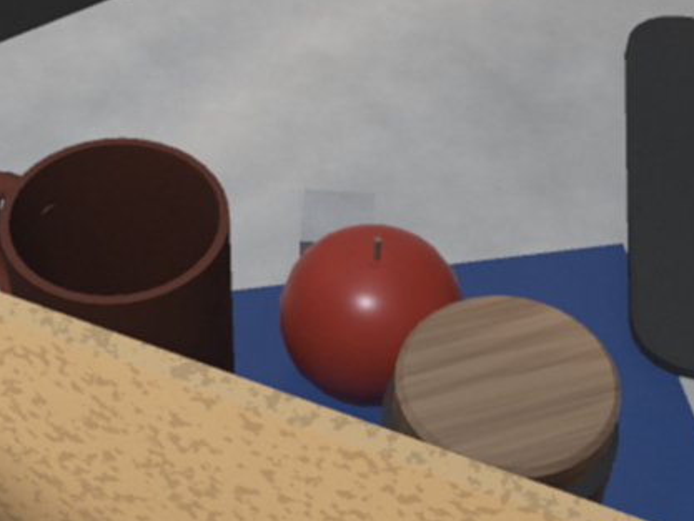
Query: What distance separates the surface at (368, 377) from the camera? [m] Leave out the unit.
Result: 0.535
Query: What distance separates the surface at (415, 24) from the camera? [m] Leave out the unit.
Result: 0.726
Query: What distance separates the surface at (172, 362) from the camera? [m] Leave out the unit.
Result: 0.371
